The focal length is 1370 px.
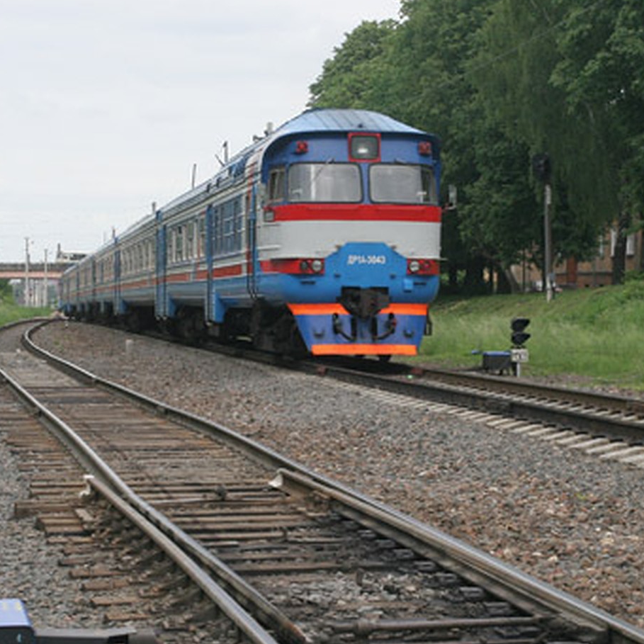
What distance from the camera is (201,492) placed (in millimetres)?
9234

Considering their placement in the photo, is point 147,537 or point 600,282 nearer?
point 147,537

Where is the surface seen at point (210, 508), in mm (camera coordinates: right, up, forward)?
(-690, -1157, 8543)

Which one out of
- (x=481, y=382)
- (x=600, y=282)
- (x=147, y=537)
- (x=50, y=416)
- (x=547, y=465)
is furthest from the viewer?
(x=600, y=282)

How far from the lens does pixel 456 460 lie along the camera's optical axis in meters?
10.7

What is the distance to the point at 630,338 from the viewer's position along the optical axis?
2319 cm

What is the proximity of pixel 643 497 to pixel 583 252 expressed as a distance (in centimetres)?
4036

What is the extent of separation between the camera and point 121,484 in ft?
29.8

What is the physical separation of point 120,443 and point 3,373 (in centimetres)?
1012

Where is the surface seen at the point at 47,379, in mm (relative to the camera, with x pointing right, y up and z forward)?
(-4213, -881, 21178)

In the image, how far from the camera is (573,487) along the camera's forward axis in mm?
9185

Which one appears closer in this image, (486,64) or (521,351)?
(521,351)

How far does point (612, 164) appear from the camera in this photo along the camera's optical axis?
41.9 m

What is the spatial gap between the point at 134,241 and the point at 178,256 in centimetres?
881

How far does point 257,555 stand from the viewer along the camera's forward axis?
7012 millimetres

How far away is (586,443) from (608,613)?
19.5 feet

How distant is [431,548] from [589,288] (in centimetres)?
3629

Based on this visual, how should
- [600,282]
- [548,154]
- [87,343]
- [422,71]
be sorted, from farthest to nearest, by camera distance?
[600,282] → [422,71] → [548,154] → [87,343]

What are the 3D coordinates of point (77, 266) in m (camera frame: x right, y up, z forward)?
(-10.75, 2.43, 60.54)

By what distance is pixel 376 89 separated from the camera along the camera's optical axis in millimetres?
59662

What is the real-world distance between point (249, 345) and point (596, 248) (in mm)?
24351

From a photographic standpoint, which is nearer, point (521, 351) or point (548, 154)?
point (521, 351)

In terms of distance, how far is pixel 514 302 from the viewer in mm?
43275
